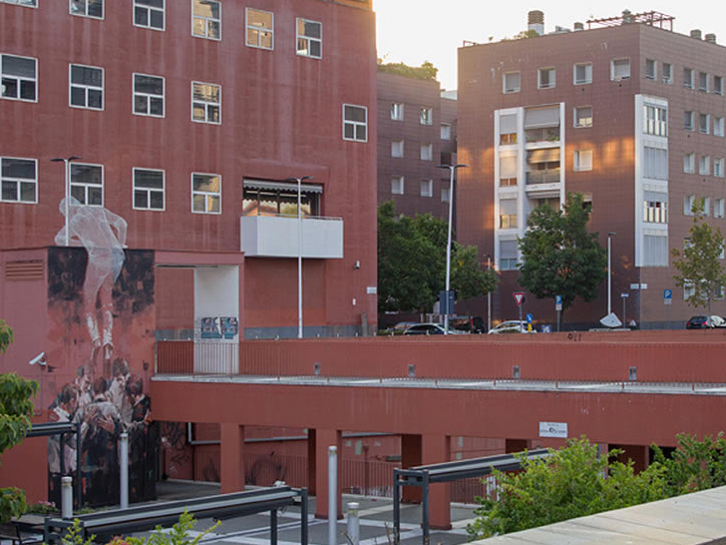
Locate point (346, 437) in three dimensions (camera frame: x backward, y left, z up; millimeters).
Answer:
(-36771, 441, -4468)

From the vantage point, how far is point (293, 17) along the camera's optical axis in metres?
56.7

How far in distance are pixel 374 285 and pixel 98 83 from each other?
15384 mm

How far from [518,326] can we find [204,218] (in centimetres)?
2635

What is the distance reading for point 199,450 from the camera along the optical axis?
136 ft

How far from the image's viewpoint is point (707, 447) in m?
17.7

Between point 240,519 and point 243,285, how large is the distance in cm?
1894

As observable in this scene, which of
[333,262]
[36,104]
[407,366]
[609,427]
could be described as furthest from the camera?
[333,262]

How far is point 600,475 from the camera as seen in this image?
14639 mm

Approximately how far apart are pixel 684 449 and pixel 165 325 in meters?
36.4

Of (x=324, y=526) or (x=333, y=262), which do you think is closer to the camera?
(x=324, y=526)

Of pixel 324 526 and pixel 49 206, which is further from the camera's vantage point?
pixel 49 206

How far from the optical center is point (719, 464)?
17541 mm

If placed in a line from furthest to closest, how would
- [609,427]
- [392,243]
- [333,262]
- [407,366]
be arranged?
[392,243] → [333,262] → [407,366] → [609,427]

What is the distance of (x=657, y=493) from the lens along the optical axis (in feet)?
50.6

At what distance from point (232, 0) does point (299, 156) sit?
681 centimetres

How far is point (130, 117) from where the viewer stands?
5115cm

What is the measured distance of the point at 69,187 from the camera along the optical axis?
159 feet

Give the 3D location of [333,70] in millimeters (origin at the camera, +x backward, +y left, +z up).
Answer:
(-58027, 1235, 8572)

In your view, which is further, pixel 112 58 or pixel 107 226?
pixel 112 58

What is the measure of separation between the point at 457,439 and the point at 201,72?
24.5 meters

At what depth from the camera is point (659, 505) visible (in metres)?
12.0

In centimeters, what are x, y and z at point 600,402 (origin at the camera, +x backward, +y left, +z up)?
(-2850, -503, -275)
